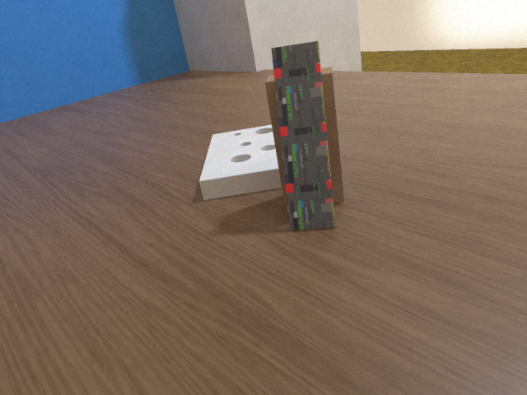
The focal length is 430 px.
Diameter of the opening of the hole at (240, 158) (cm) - 2.6 cm
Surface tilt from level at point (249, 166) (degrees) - 0 degrees
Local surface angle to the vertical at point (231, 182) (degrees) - 0 degrees
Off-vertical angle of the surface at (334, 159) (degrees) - 0 degrees
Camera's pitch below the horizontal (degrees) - 25 degrees
